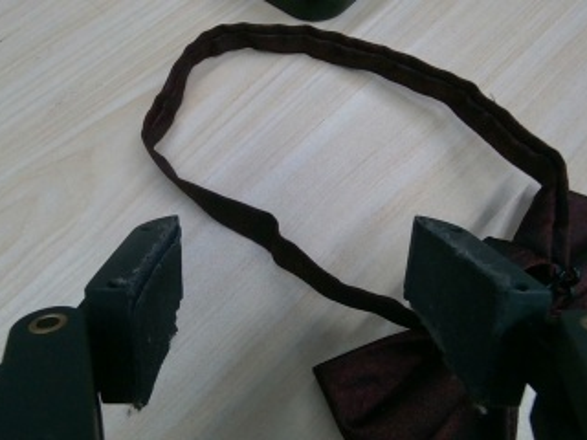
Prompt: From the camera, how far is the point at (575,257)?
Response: About 134 millimeters.

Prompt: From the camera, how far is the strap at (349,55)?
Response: About 180 millimeters.

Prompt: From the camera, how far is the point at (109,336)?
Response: About 65 millimeters.

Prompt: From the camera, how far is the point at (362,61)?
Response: About 180 millimeters.

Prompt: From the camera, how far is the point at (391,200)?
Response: About 157 millimeters.

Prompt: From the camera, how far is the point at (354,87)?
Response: About 178 millimeters.

